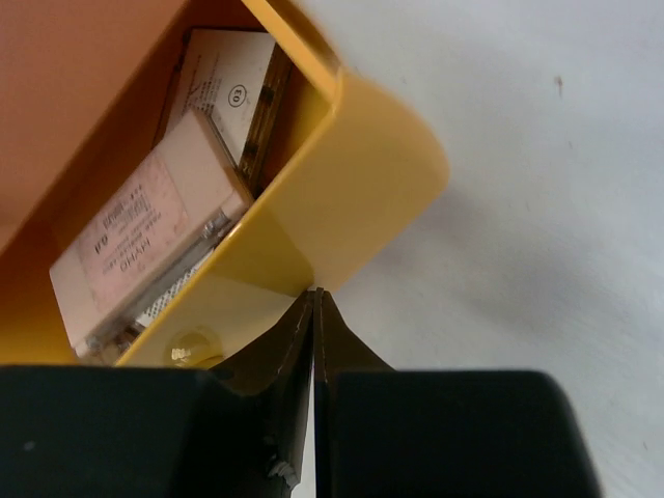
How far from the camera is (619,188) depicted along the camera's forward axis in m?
0.202

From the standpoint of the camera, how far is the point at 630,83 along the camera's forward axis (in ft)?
0.660

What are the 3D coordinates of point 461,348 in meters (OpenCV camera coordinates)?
(0.075, 0.054, 0.236)

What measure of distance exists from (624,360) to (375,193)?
15.7 centimetres

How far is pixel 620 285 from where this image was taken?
0.643ft

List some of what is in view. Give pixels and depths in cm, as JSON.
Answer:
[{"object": "drawer", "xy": [363, 187], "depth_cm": 13.3}]

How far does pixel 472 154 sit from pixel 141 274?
0.189m

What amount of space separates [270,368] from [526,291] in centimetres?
18.4

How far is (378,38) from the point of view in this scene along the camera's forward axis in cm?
26.9

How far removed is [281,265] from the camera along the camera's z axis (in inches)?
5.60

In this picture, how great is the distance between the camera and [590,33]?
0.210 meters

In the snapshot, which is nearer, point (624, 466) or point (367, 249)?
point (367, 249)

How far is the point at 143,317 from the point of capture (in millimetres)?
190

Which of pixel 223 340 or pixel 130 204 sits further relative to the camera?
pixel 130 204

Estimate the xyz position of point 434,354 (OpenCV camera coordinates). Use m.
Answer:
(0.061, 0.060, 0.244)

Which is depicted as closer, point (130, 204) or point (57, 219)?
point (130, 204)

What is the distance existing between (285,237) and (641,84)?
0.647 ft

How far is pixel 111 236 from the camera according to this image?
19.7 cm
